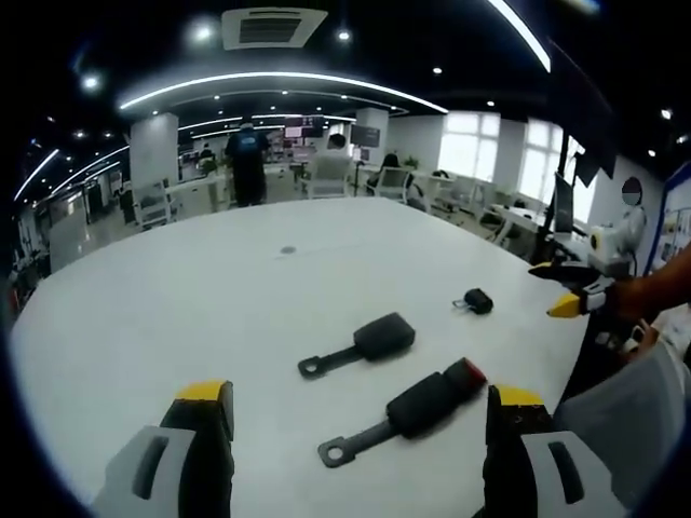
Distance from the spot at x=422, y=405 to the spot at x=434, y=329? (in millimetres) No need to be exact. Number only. 162
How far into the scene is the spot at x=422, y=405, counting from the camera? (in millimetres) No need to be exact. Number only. 200
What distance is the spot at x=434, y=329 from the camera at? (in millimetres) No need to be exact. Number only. 344
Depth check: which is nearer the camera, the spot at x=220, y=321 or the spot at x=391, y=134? spot at x=220, y=321
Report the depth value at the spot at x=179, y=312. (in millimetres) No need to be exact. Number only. 311
